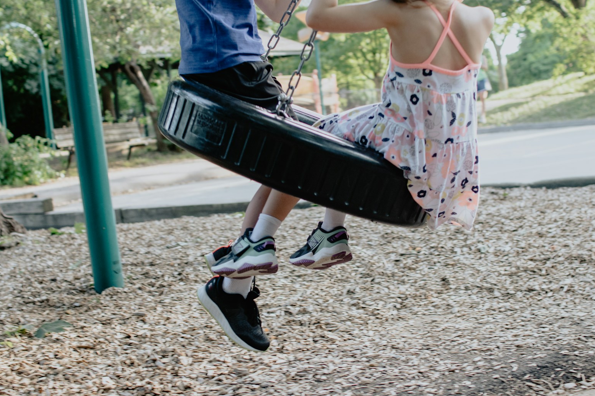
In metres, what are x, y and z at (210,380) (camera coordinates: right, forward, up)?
(-0.38, 2.98, -0.80)

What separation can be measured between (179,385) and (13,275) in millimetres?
2450

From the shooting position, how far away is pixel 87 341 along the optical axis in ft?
11.4

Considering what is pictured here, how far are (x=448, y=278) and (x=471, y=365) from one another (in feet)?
4.51

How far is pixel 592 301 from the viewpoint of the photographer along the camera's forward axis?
362 cm

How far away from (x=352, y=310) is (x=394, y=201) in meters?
1.70

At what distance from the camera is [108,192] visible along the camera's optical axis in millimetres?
4317

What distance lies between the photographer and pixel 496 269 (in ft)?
14.1

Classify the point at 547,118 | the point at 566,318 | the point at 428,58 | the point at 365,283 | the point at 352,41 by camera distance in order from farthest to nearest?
the point at 352,41
the point at 547,118
the point at 365,283
the point at 566,318
the point at 428,58

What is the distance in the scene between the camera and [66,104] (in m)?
22.4

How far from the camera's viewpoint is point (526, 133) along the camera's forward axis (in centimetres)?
1426

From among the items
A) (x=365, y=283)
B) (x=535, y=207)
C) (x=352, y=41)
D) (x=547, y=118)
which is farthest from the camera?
(x=352, y=41)

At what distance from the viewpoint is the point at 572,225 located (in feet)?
16.5

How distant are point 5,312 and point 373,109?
2.78m

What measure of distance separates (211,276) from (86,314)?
2.96 ft

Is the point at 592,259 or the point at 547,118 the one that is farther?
the point at 547,118

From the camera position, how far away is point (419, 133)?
7.24 ft

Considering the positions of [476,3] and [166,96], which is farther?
[476,3]

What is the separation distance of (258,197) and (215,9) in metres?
0.69

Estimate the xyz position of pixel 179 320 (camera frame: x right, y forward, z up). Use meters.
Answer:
(-0.65, 3.75, -0.68)

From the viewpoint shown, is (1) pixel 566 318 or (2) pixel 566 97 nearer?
(1) pixel 566 318

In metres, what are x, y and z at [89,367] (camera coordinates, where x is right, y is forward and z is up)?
(-0.96, 3.16, -0.79)

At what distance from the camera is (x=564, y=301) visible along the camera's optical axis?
3689mm
